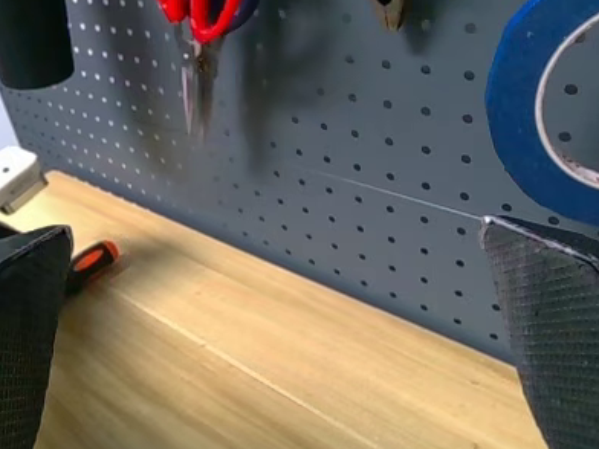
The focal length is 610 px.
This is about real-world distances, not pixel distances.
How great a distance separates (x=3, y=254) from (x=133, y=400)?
370 millimetres

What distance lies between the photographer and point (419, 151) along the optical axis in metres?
0.38

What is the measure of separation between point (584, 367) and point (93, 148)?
633 millimetres

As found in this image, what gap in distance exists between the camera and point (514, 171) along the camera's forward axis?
0.29 meters

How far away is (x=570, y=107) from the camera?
0.29 meters

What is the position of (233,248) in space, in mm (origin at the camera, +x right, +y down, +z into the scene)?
(-62, 22, 548)

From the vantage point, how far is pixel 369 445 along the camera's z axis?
1.215ft

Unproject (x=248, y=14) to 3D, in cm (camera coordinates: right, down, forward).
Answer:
(-3.0, -12.3, 34.7)

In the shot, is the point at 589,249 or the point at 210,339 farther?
the point at 210,339

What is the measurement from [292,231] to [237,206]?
63 millimetres

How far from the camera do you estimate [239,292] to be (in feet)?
1.63

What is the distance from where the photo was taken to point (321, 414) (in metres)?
0.39

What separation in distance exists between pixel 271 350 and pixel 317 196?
4.75 inches

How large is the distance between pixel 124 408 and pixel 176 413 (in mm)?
40

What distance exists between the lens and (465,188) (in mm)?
376

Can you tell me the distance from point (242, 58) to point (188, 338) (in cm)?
21.4

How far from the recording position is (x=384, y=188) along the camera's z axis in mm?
418

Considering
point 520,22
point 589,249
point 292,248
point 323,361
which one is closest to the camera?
point 589,249

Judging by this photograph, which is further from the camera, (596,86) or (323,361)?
(323,361)

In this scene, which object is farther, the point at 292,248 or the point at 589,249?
the point at 292,248

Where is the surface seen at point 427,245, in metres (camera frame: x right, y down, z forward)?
(0.085, 0.014, 0.425)

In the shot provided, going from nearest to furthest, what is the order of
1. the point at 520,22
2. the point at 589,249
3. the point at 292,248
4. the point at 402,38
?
the point at 589,249, the point at 520,22, the point at 402,38, the point at 292,248

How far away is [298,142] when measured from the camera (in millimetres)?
445
